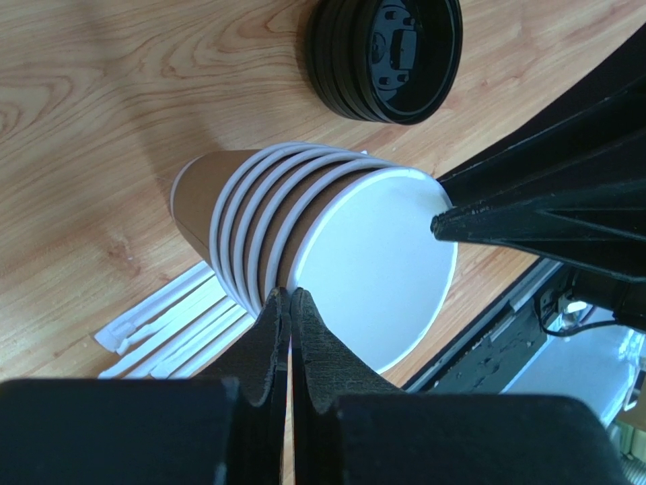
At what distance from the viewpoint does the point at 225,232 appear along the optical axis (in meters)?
0.18

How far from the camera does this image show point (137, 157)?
0.25 metres

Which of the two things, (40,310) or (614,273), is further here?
(40,310)

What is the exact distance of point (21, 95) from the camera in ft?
0.68

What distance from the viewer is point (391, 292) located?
18.7 cm

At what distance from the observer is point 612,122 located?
5.90 inches

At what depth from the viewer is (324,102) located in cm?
30.5

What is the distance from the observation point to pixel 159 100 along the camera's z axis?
250 millimetres

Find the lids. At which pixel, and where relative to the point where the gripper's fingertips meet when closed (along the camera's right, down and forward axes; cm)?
[382,56], offset (4.7, -13.6, 12.5)

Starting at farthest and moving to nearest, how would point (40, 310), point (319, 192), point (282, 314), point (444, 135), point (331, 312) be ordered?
point (444, 135)
point (40, 310)
point (331, 312)
point (319, 192)
point (282, 314)

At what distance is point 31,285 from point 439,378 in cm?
44.0

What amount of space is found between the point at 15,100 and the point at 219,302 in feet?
0.56

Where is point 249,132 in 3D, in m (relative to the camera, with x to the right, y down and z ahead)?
(-0.050, -0.074, 0.291)

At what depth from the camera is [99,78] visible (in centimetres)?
22.8

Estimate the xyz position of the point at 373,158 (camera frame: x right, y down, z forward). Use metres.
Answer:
(0.019, -0.032, 0.167)

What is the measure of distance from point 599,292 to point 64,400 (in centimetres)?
72.9

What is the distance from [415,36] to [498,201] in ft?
0.58

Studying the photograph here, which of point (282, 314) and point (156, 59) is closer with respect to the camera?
point (282, 314)
